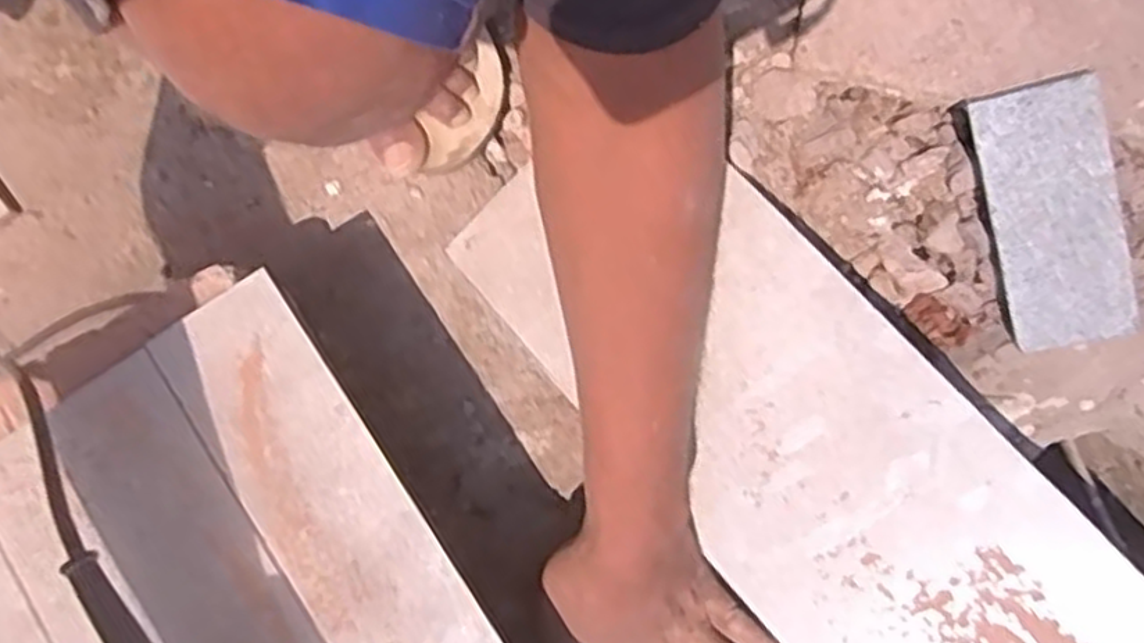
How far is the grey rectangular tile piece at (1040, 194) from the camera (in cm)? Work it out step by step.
Edge pixels: (1028, 84), (1081, 344)
Real span ≈ 15.1 cm
Span in the image = √((1081 − 1028)² + (344 − 84)²) = 265 px
Focal length ≈ 920 px
Distance = focal length × real span / span in the image = 920 × 15.1 / 265 = 52.4 cm
